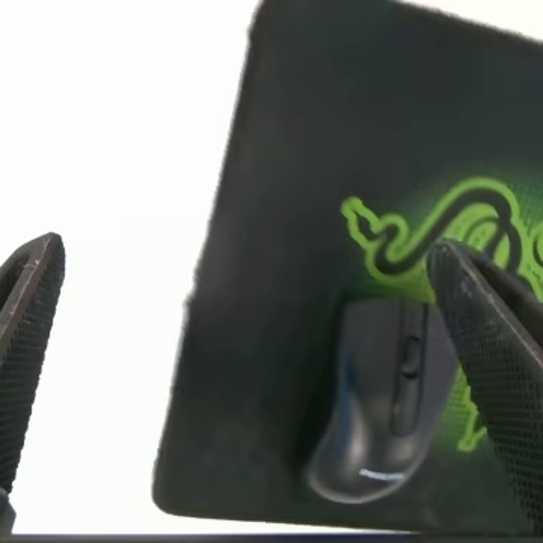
Set the gripper width for the mouse at 383,400: how wide is it?
Close to 47 mm.
I want to know how far the mouse at 383,400 is from the camera.
That's 203 mm.
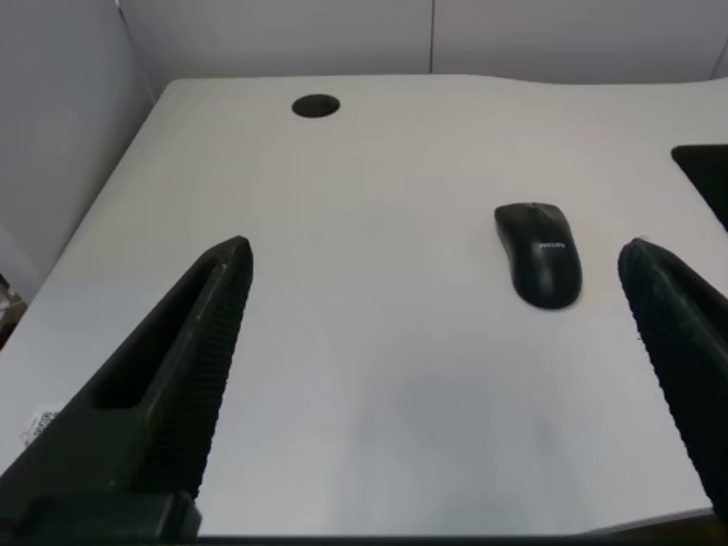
Set the gripper width for the glossy black oval mouse at 539,254: how wide is it?
Close to 51 mm.
I want to know how far the glossy black oval mouse at 539,254 is from the camera.
That's 381 mm.
